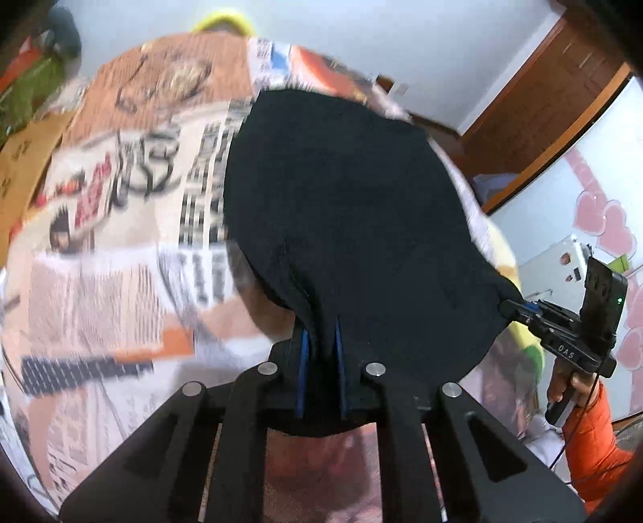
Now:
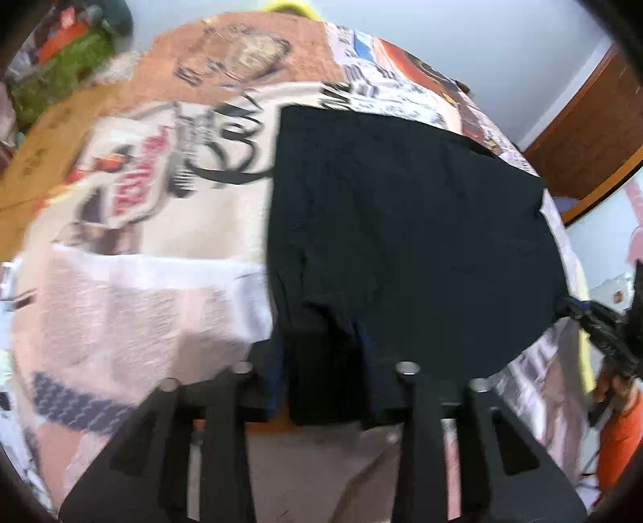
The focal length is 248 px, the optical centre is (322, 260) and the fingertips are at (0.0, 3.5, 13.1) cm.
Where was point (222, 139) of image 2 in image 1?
[150, 160]
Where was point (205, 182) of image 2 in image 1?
[136, 197]
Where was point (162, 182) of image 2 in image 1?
[107, 199]
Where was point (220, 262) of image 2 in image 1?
[148, 249]
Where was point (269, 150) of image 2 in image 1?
[180, 167]
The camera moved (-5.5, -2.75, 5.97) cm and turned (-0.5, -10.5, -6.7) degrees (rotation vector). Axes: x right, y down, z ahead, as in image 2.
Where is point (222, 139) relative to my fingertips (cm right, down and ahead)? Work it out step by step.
In image 1: (150, 160)
Lens distortion: too large to triangulate
Estimated depth ≈ 22.6 cm
Right of the camera ≈ -10.6 cm
Down from the camera ≈ -12.9 cm
Offset = (right, down, depth) - fingertips = (-10.6, -12.9, 22.6) - (0.0, 3.5, 13.1) = (-10.6, -16.4, 9.5) cm
Between the fingers? no
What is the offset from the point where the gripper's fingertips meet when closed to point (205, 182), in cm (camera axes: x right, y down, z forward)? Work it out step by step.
In image 1: (136, 197)
Lens distortion: too large to triangulate
Estimated depth ≈ 17.7 cm
Right of the camera ≈ -9.4 cm
Down from the camera ≈ -6.2 cm
Offset = (right, down, depth) - fingertips = (-9.4, -6.2, 17.7) - (0.0, 3.5, 13.1) = (-9.4, -9.7, 4.6) cm
Between the fingers? no
